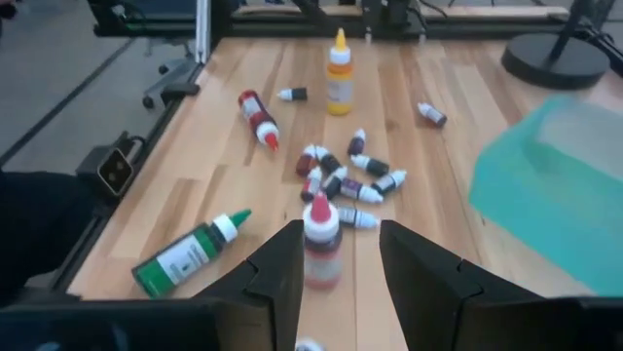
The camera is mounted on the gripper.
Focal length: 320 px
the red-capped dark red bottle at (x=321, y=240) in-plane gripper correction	left by 4 mm, then down by 70 mm
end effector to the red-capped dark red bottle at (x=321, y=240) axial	107 mm
